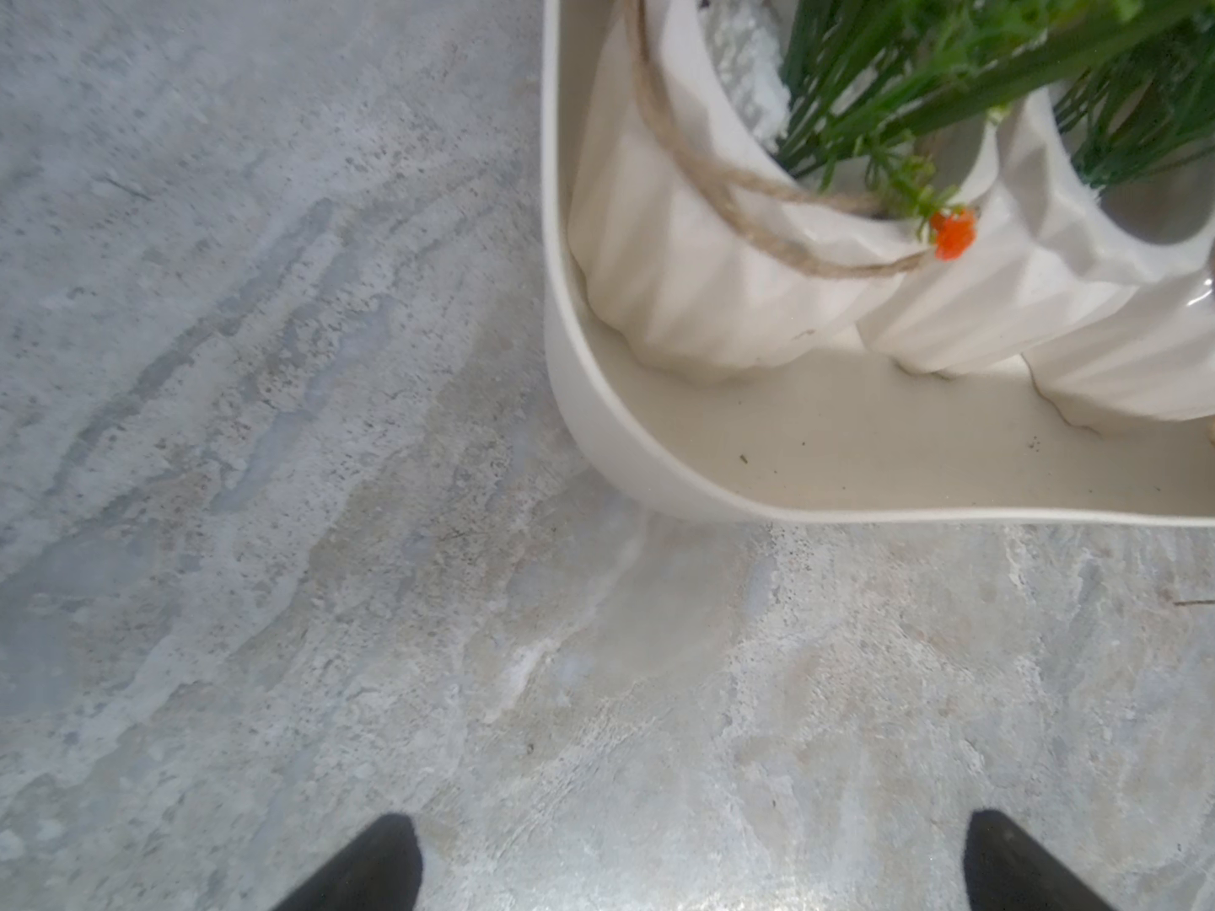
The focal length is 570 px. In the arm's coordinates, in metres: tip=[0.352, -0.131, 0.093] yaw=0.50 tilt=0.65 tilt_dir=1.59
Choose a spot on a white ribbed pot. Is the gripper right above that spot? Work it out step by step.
White ribbed pot: at (712, 310)
Spot straight below the gripper: (605, 722)
Gap right in the picture ≈ 0.014 m
Gap up in the picture ≈ 0.098 m
Picture right, in the arm's axes = (cos(yaw), sin(yaw)) = (cos(0.50), sin(0.50)) = (0.878, 0.479)
Picture up, in the arm's axes = (-sin(yaw), cos(yaw)) = (-0.479, 0.878)
Move = gap right · picture right + gap up · picture up = 0.014 · (0.878, 0.479) + 0.098 · (-0.479, 0.878) = (-0.035, 0.093) m
Goal = tip + move = (0.352, -0.131) + (-0.035, 0.093) = (0.317, -0.038) m
Length of the move = √((-0.035)² + 0.093²) = 0.099 m
Lined up (within 0.02 m)? 0.099 ≥ 0.02, so no
